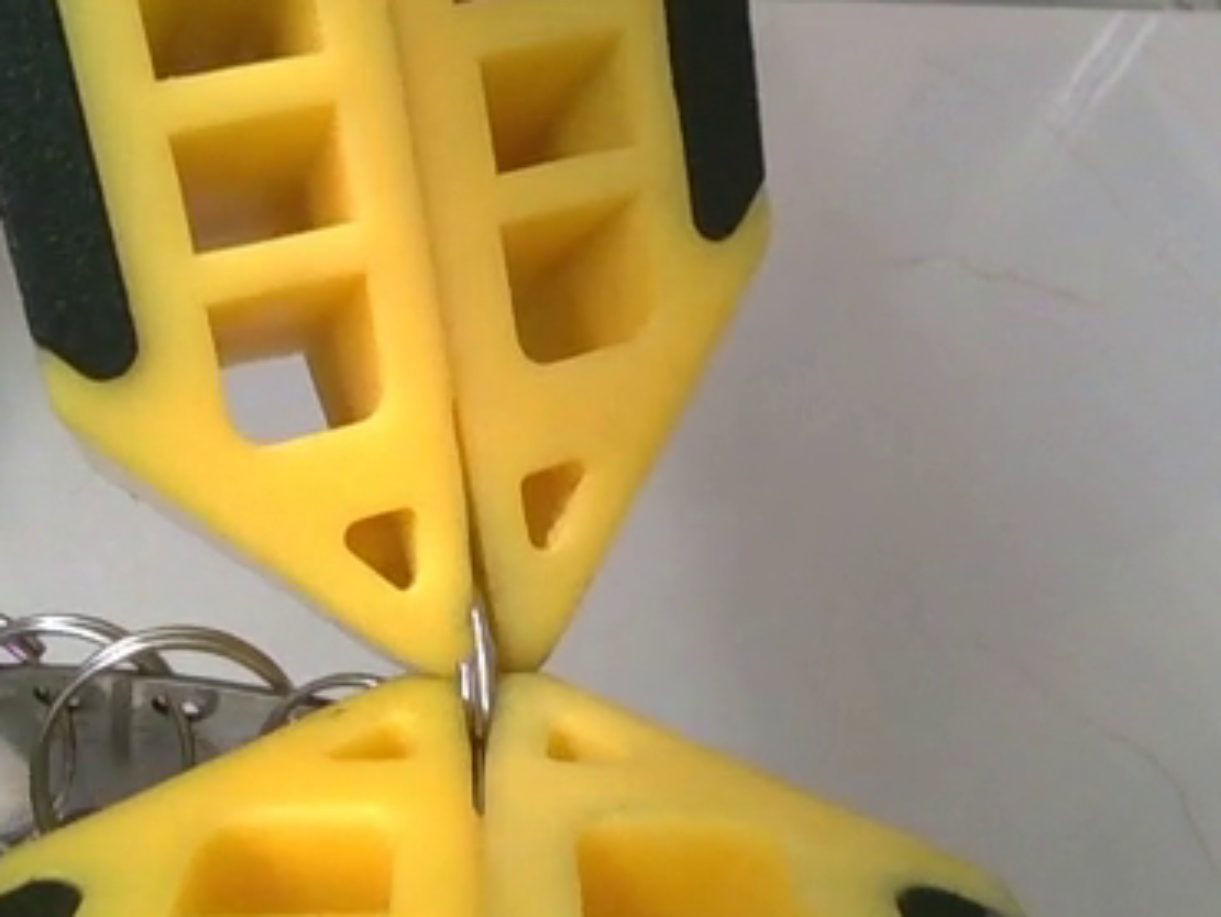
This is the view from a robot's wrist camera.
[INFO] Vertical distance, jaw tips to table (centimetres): 30.5
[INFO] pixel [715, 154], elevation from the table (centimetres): 33.7
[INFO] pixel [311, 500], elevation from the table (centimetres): 32.3
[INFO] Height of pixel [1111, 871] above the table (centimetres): 0.0
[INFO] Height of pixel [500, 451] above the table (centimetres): 32.3
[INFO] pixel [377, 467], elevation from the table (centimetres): 32.4
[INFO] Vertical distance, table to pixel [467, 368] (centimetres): 32.8
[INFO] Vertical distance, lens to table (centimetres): 39.7
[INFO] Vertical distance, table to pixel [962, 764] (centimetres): 0.0
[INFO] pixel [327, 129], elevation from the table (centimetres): 33.9
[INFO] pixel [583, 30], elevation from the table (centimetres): 34.3
